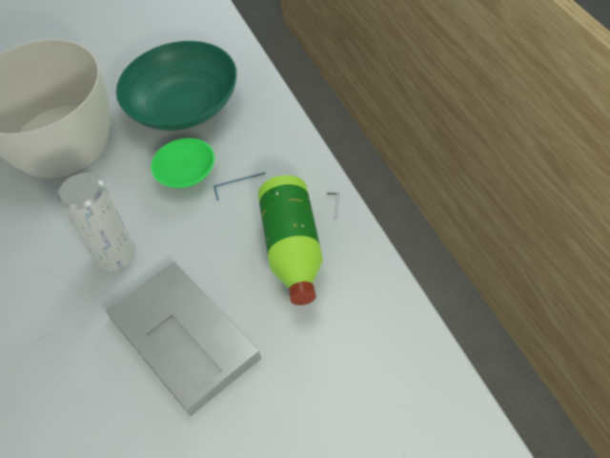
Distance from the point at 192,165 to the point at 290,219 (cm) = 21.4
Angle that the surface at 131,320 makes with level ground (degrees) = 0
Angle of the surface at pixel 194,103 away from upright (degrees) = 90
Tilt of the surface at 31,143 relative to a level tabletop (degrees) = 87
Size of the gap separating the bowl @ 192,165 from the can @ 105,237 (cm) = 8.3
